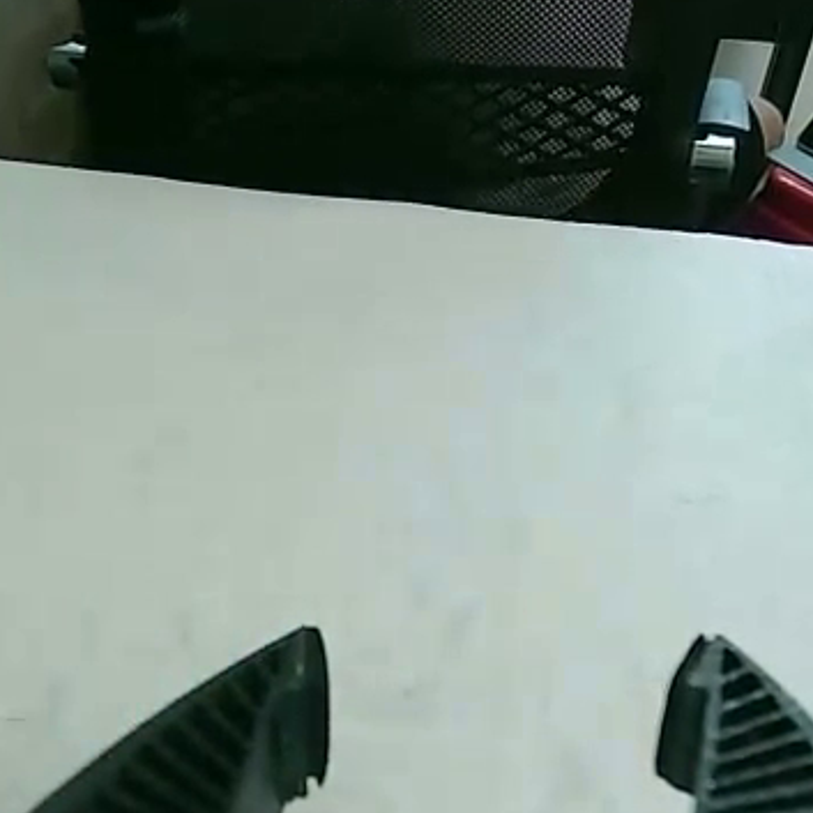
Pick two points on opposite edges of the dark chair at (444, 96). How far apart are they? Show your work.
Physical size ≈ 40.6 cm
Endpoints: (88, 96), (701, 96)
Apparent size = 701 - 88 = 613 px
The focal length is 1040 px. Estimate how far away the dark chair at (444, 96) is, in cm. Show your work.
Depth = focal length * physical size / apparent size = 1040 * 40.6 / 613 = 68.9 cm
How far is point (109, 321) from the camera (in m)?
0.363
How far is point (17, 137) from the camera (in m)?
1.038
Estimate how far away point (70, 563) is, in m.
0.281
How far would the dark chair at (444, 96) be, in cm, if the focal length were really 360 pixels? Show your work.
Depth = focal length * physical size / apparent size = 360 * 40.6 / 613 = 23.8 cm
